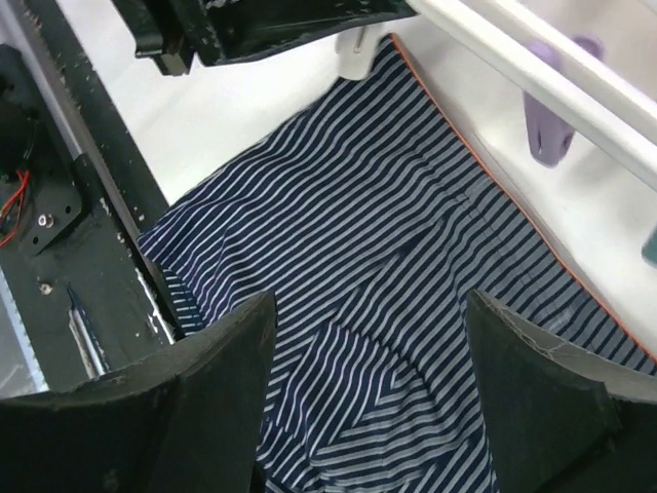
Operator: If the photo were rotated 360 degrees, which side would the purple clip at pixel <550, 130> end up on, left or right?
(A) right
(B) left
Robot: (A) right
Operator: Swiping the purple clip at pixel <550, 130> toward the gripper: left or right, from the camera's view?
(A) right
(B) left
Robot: (B) left
